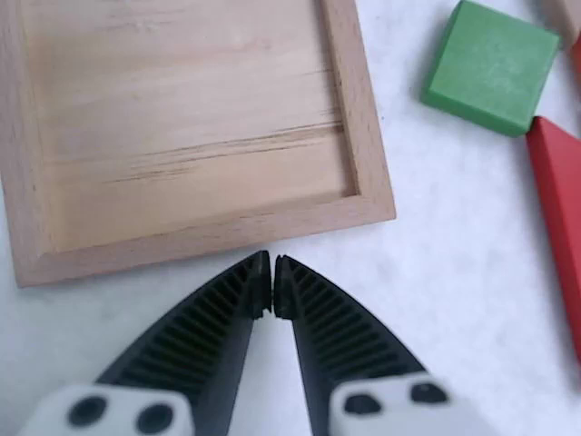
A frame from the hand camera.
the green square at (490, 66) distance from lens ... 13.1 cm
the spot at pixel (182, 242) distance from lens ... 13.3 cm
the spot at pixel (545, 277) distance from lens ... 13.3 cm
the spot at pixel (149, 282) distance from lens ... 13.2 cm
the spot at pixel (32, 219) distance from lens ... 13.3 cm
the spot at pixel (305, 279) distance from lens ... 11.4 cm
